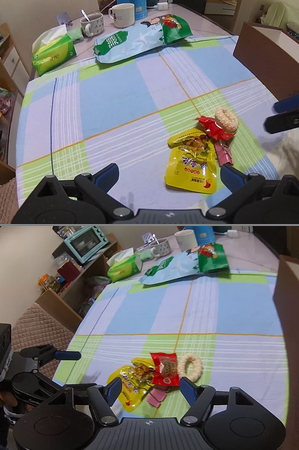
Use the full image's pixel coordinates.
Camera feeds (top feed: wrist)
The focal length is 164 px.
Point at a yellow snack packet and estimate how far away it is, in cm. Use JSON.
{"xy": [191, 167], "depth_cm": 23.5}
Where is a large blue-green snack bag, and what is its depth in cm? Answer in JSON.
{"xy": [140, 41], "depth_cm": 38.3}
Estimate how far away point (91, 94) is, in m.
0.317
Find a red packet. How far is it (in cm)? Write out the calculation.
Pixel: (212, 129)
Endpoints: (197, 117), (228, 139)
Span in pixels = sqrt((228 - 197)**2 + (139 - 117)**2) = 38 px
Real span ~ 6.3 cm
Depth = focal length * real span / span in pixels = 164 * 6.3 / 38 = 27.2 cm
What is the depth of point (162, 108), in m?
0.306
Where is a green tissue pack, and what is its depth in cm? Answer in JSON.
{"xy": [52, 56], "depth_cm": 34.4}
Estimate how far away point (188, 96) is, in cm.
32.9
